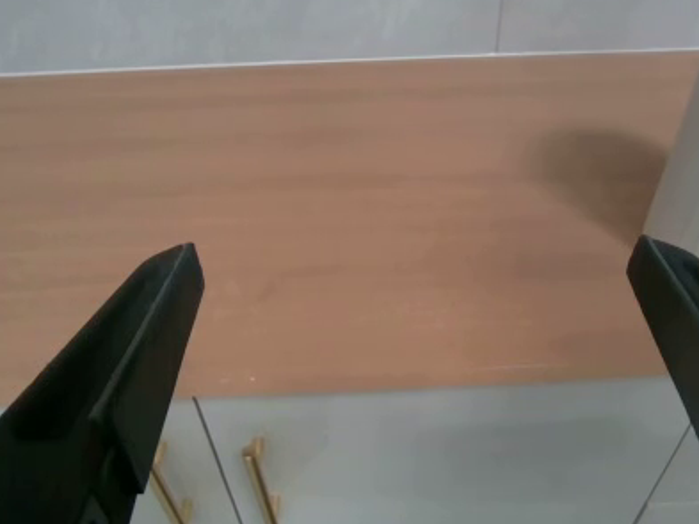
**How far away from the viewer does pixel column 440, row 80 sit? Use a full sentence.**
The range from the camera to pixel column 440, row 80 is 813 mm.

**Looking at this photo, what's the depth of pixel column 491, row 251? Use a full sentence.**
Pixel column 491, row 251 appears at a camera distance of 502 mm.

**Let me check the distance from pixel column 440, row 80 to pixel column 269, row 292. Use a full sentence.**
The real-world distance between pixel column 440, row 80 and pixel column 269, row 292 is approximately 479 mm.

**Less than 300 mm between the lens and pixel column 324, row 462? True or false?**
false

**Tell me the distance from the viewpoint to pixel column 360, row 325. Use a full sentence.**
Looking through the camera, pixel column 360, row 325 is about 439 mm away.

